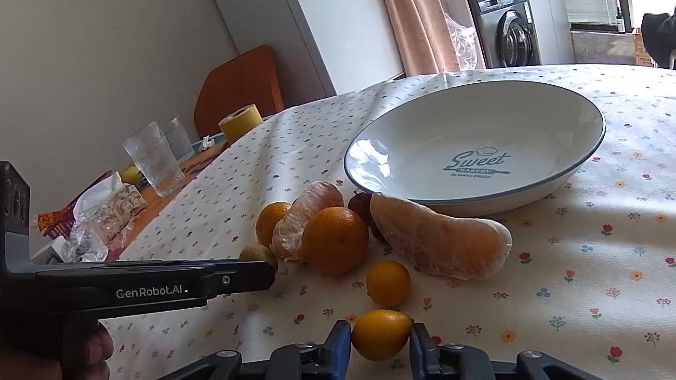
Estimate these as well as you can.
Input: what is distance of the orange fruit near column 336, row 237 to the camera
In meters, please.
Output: It's roughly 0.217 m from the lens.
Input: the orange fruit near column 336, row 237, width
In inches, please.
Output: Somewhere near 1.7 in.
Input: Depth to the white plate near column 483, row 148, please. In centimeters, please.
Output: About 28.9 cm from the camera.
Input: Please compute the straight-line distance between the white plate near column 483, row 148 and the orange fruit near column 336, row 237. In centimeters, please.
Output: Around 15.5 cm, point to point.
